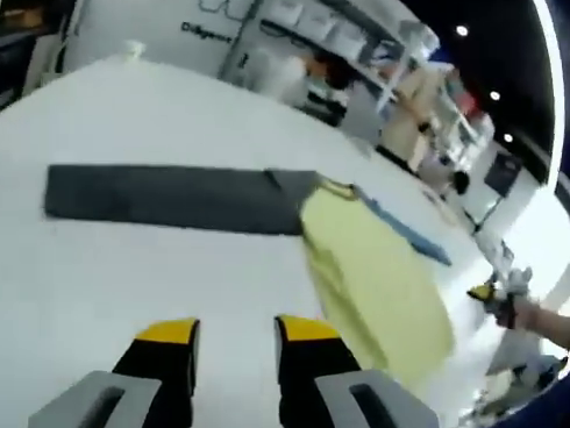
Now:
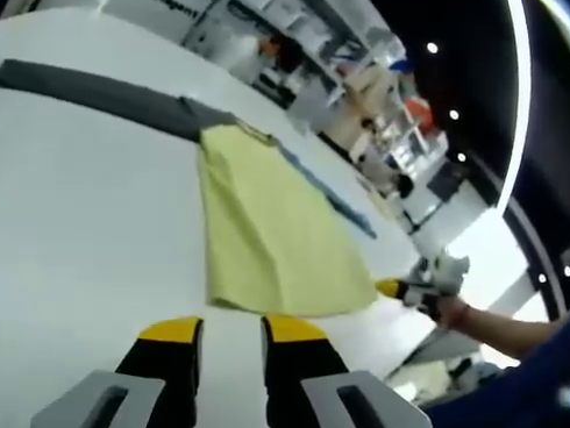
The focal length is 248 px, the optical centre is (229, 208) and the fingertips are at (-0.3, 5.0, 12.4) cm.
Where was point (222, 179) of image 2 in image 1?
[338, 283]
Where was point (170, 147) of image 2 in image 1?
[273, 250]
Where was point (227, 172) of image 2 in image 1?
[337, 269]
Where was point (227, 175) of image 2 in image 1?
[338, 273]
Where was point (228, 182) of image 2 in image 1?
[343, 284]
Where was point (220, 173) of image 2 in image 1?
[332, 274]
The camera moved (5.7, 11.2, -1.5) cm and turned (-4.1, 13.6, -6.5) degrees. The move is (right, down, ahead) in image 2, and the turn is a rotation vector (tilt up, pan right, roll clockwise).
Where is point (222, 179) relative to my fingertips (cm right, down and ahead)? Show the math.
Same point in image 1: (338, 283)
Lens distortion: too large to triangulate
Estimated depth ~ 29.7 cm
Right of the camera = (x - centre x) * depth / focal length = (222 - 229) * 29.7 / 248 = -0.8 cm
Down from the camera = (y - centre y) * depth / focal length = (179 - 208) * 29.7 / 248 = -3.5 cm
From the fingertips = (right, down, depth) - fingertips = (-0.8, -3.5, 29.7) - (-0.3, 5.0, 12.4) = (-0.5, -8.5, 17.3) cm
Is that point where the fingertips would close? no
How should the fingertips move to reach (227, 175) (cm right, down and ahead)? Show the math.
Same point in image 1: (338, 273)
Lens distortion: too large to triangulate
Estimated depth ~ 31.0 cm
Right of the camera ~ -0.2 cm
Down from the camera ~ -4.3 cm
From the fingertips = (right, down, depth) - fingertips = (-0.2, -4.3, 31.0) - (-0.3, 5.0, 12.4) = (0.1, -9.3, 18.6) cm
Is that point where the fingertips would close? no
